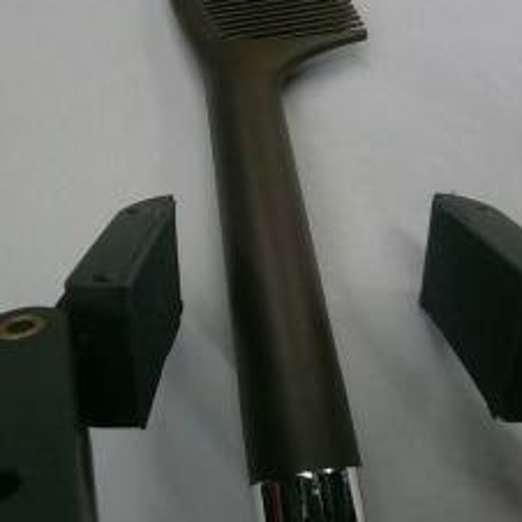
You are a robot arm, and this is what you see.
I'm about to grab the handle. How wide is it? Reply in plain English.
About 0.017 meters, judging by the image.

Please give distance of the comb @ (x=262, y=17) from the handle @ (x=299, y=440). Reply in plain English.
Close to 0.111 meters.

